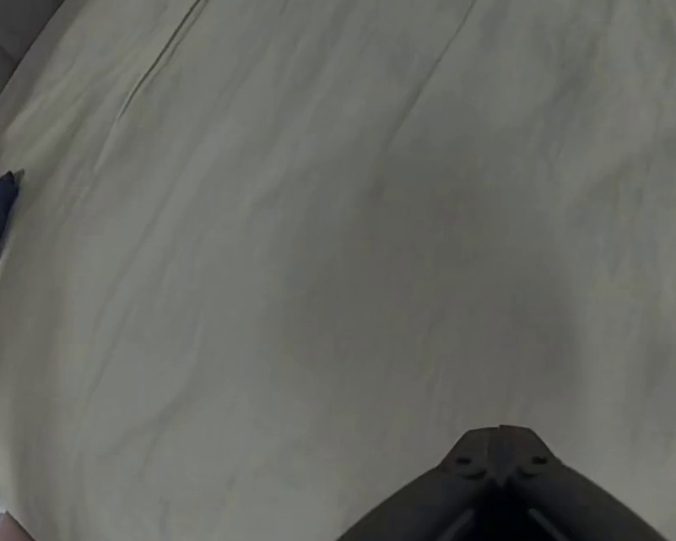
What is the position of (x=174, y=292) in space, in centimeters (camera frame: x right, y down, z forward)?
(-8.7, 1.2, 24.8)

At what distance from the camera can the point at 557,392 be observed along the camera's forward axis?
0.470ft

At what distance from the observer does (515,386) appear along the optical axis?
0.151 m

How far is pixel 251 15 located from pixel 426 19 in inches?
5.87

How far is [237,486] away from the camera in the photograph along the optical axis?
0.192 metres

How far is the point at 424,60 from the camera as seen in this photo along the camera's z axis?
0.224 metres

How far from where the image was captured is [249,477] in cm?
19.1

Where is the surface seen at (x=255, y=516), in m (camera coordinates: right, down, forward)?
(-0.040, 0.099, 0.184)

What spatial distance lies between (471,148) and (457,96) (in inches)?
1.23

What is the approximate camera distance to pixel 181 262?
0.829ft

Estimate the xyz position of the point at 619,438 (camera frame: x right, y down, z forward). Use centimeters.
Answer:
(8.5, 5.6, 12.8)

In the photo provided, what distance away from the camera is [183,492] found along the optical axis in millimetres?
206

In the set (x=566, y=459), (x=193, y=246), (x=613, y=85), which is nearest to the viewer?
(x=566, y=459)

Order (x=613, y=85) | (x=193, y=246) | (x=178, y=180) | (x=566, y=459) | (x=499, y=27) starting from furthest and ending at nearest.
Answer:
(x=178, y=180) → (x=193, y=246) → (x=499, y=27) → (x=613, y=85) → (x=566, y=459)

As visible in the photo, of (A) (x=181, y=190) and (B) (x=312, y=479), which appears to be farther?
(A) (x=181, y=190)

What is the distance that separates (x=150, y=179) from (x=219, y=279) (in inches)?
4.20

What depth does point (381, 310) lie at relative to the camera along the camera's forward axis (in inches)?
7.33

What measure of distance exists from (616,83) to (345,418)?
178 millimetres

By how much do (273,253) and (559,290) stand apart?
0.420 ft

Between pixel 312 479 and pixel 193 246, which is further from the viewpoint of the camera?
pixel 193 246

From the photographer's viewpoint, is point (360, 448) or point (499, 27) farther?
point (499, 27)

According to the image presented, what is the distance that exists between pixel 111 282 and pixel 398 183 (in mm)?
187

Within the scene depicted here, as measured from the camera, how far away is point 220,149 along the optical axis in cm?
27.0
